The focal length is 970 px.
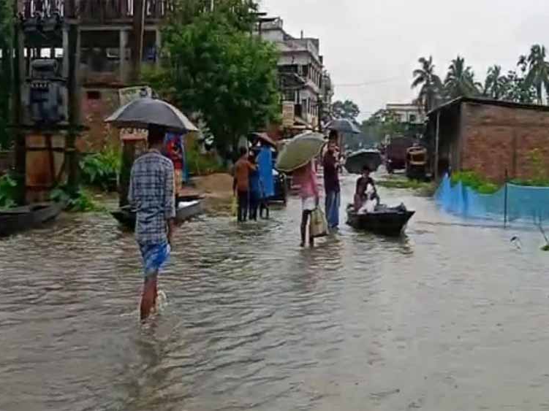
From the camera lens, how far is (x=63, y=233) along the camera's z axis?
17.0 metres

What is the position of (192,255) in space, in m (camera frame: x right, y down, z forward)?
(-1.20, 0.73, 14.22)

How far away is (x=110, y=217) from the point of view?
20155 millimetres

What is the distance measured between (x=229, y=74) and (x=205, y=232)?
54.6 feet

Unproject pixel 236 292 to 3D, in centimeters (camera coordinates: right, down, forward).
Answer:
(-42, 95, 1066)

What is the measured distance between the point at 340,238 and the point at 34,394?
35.2 ft

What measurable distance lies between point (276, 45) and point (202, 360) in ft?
112

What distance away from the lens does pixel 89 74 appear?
1736 inches

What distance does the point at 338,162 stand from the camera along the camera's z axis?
1754 centimetres

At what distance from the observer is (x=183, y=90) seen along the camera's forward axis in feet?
112

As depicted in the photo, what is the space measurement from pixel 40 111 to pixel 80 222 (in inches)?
105

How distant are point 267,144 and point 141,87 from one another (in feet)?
18.4

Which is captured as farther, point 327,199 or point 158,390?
point 327,199

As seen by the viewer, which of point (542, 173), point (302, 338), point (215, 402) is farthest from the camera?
point (542, 173)

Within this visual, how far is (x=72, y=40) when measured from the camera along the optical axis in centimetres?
2031

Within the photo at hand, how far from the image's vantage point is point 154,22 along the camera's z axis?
43.6 m

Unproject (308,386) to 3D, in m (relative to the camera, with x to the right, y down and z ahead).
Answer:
(0.22, 1.21, 6.48)

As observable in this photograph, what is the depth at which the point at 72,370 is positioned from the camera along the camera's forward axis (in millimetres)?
6838

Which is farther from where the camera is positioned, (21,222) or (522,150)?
(522,150)

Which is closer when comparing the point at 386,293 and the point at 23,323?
the point at 23,323

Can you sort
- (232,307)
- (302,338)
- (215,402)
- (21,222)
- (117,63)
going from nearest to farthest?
1. (215,402)
2. (302,338)
3. (232,307)
4. (21,222)
5. (117,63)

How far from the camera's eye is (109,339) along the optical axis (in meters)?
7.92

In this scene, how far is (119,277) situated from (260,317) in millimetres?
3178
